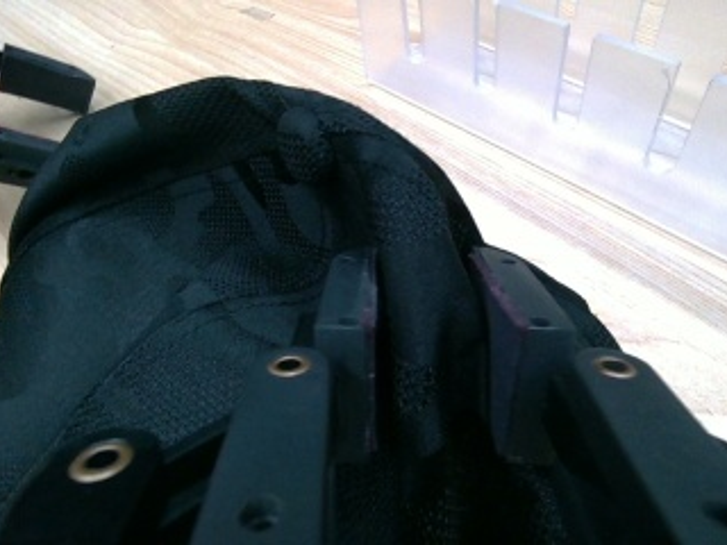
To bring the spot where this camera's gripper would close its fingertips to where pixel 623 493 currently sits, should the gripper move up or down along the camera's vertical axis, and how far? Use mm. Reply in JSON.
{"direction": "down", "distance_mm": 17}

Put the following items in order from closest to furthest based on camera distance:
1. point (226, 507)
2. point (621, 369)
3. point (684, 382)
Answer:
point (226, 507), point (621, 369), point (684, 382)

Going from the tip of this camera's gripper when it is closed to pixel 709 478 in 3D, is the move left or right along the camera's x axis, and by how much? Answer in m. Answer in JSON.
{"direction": "right", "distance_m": 0.022}

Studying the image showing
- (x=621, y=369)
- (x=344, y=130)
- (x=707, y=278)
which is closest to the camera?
(x=621, y=369)

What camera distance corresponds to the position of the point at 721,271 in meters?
0.182

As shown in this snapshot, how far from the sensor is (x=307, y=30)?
0.307m

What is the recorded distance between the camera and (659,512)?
0.046 m

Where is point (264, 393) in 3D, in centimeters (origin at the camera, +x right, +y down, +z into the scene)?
(-1.3, 1.6, 6.6)

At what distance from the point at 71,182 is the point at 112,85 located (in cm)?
17.6

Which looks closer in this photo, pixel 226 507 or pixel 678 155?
pixel 226 507

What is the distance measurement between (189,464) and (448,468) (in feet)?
0.144

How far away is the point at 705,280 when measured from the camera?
0.594ft

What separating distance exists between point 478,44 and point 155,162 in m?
0.138

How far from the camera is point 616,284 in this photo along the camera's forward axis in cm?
18.4

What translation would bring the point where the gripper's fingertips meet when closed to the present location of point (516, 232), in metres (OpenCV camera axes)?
(0.050, -0.023, 0.091)

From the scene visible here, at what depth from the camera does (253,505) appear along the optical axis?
0.049 m

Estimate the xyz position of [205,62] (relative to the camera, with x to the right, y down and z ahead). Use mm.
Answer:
(-94, -126, 298)

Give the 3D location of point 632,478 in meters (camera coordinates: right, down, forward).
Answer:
(0.028, 0.022, 0.051)

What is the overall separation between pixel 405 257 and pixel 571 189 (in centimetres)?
14.8

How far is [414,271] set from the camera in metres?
0.094

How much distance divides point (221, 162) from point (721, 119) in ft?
0.523

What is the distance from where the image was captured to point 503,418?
0.267ft

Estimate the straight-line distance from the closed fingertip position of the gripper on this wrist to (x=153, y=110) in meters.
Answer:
0.091

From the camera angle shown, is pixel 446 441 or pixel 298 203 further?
pixel 298 203

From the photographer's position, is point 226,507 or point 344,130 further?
point 344,130

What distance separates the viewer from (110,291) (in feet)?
0.452

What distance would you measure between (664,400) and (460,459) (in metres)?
0.037
